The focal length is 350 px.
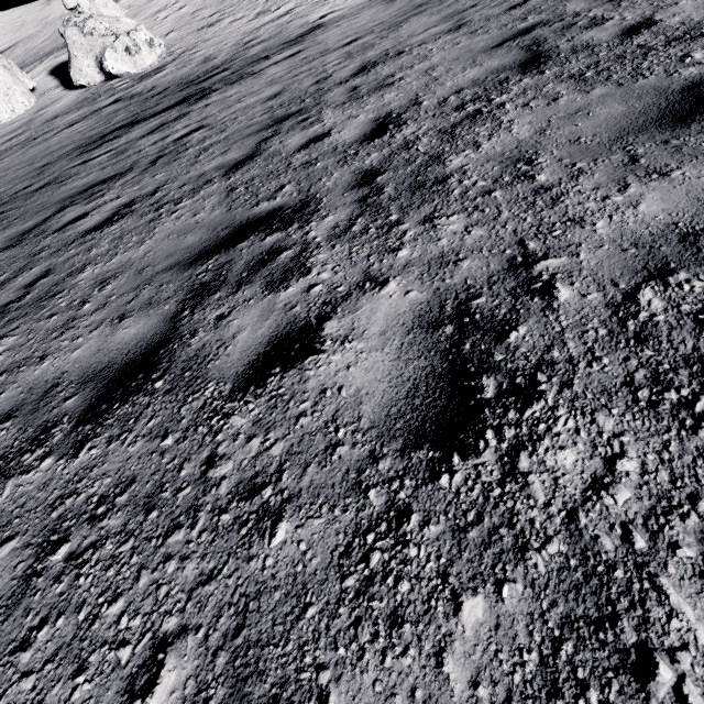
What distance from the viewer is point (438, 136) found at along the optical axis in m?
3.75

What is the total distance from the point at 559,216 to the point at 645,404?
143 cm

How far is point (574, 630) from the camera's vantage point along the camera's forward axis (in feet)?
3.25

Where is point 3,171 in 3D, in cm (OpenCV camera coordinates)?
(-1197, -622, 1210)

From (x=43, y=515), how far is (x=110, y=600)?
74 cm

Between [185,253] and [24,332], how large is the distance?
5.42 ft

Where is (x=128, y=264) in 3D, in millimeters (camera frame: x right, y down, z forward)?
(-2421, -946, 3807)

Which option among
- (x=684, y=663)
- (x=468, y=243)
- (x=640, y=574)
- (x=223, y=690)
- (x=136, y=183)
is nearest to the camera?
(x=684, y=663)

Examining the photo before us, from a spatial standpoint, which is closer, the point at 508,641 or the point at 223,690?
the point at 508,641

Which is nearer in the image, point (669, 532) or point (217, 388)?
point (669, 532)

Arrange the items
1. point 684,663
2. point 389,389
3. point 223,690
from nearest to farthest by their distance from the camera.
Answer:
1. point 684,663
2. point 223,690
3. point 389,389

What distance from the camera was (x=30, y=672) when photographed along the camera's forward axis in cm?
131

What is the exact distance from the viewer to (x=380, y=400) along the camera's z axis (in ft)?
5.55

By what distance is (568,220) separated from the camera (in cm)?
221

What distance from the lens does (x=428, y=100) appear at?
4.69 meters

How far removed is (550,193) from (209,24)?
29.0m

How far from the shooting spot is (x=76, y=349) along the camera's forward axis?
2.87m

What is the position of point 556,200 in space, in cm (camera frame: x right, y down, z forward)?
(138, -103, 239)

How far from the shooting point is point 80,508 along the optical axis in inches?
69.1

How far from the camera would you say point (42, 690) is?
1259 millimetres

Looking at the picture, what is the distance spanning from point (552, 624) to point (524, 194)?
101 inches

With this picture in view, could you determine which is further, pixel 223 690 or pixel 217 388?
pixel 217 388

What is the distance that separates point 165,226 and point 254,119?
4157mm
